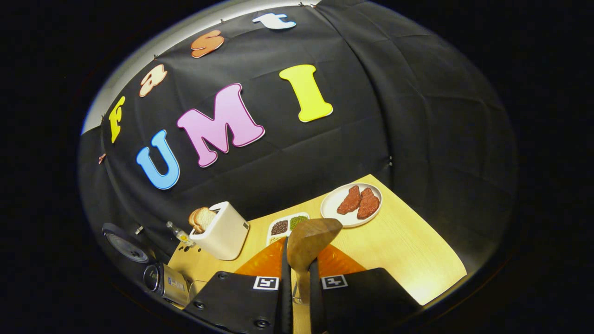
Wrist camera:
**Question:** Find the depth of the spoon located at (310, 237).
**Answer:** 0.077 m.

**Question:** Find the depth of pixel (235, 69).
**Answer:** 0.474 m.

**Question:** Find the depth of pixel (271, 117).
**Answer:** 0.591 m.

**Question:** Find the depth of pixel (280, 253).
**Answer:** 0.100 m.

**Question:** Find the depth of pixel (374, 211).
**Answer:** 0.375 m.

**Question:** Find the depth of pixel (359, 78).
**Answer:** 0.583 m.

